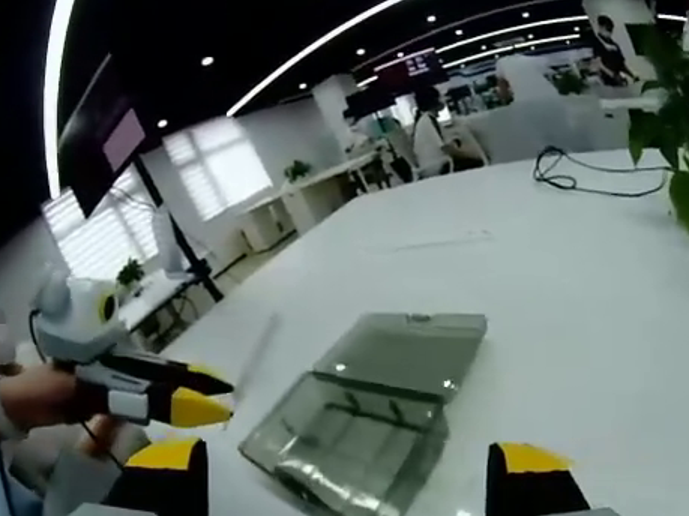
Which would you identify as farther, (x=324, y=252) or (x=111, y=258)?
(x=111, y=258)

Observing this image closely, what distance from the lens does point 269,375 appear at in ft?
1.401

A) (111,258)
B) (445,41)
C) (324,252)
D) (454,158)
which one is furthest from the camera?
(445,41)

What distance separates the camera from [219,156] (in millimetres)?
4933

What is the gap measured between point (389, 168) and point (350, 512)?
429.3 cm

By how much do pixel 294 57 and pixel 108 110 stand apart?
446.6 centimetres

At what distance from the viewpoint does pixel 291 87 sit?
5423 mm

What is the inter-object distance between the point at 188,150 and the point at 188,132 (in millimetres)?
353

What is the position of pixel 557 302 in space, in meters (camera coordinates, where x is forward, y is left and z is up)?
(0.305, -0.247, -0.043)

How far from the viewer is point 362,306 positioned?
497mm

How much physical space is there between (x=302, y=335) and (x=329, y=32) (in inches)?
188.44

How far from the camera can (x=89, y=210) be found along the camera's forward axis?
3.093ft

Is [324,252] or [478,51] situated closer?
[324,252]

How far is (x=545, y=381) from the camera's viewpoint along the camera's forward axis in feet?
0.738

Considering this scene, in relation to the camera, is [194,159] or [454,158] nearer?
[454,158]

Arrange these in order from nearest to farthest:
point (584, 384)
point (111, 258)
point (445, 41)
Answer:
point (584, 384), point (111, 258), point (445, 41)

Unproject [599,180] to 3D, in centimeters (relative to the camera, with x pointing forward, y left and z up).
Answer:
(54.3, -58.0, 20.5)

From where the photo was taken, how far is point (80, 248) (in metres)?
3.400

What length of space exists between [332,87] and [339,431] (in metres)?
5.944

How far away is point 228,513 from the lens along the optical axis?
22.1cm

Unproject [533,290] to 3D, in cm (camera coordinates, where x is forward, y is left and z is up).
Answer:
(34.5, -23.6, -3.3)

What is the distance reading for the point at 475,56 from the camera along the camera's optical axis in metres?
4.759

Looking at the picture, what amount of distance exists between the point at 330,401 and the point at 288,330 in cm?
22.9
